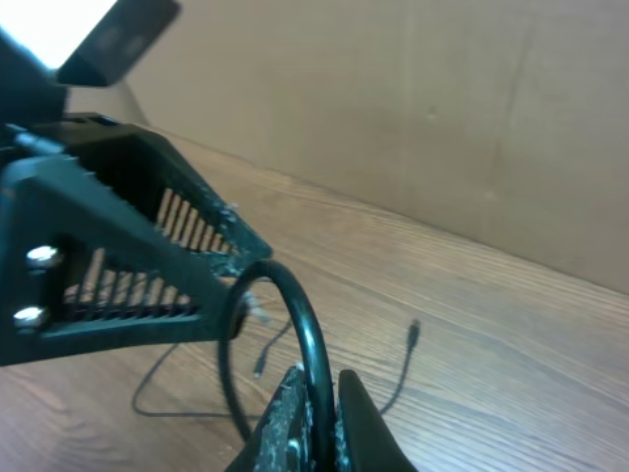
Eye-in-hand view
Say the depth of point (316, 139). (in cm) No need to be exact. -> 75 cm
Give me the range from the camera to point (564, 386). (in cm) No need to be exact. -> 54 cm
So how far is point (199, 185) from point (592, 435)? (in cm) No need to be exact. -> 57 cm
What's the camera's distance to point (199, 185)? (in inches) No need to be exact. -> 7 in
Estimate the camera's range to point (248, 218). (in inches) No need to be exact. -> 32 in
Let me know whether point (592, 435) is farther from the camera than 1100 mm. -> nope
